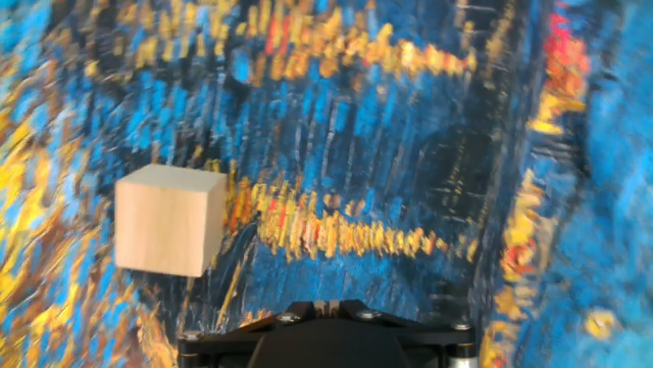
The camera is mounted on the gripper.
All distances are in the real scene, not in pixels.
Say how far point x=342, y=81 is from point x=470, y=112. 99 mm.
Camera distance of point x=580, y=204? 360 mm.
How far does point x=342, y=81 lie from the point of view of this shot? 338 mm.
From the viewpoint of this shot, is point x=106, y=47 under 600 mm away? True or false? True.
